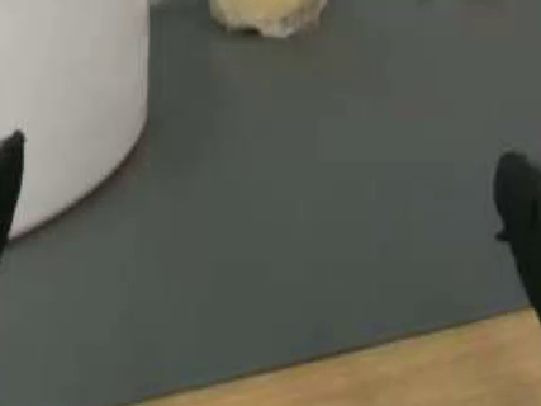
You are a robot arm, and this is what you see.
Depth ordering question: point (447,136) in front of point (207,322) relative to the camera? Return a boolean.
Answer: false
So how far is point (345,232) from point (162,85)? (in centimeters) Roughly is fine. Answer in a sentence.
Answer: Point (345,232) and point (162,85) sit about 15cm from each other.
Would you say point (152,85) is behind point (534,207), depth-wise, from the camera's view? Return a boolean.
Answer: true
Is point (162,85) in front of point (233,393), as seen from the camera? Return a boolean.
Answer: false
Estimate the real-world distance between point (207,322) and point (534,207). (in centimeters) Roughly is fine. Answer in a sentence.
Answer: Taking depth into account, point (207,322) and point (534,207) are 10cm apart.
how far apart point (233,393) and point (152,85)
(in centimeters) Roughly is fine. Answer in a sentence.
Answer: The segment joining point (233,393) and point (152,85) has a length of 20cm.
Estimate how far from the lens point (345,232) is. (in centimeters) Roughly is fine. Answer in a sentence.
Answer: From where the picture was taken, point (345,232) is about 22cm away.
